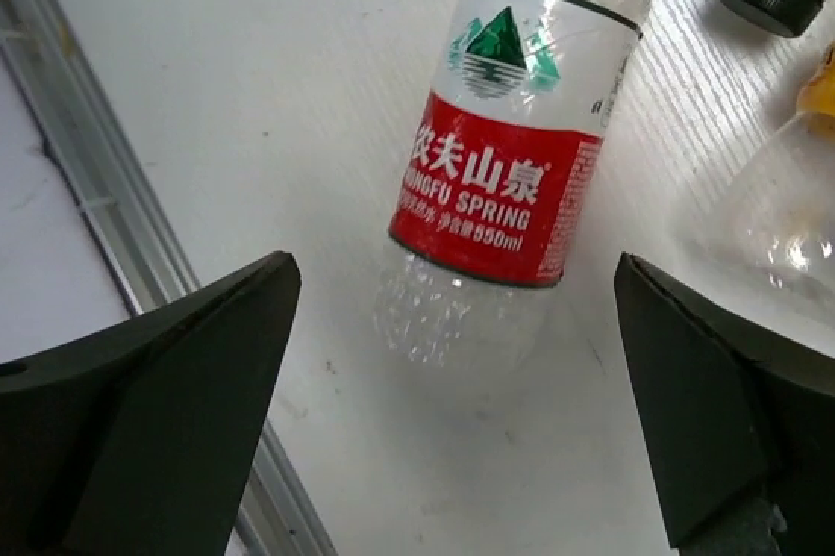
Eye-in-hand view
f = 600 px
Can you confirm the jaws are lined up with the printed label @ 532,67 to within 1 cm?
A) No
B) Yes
A

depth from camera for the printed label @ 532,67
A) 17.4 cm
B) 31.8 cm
A

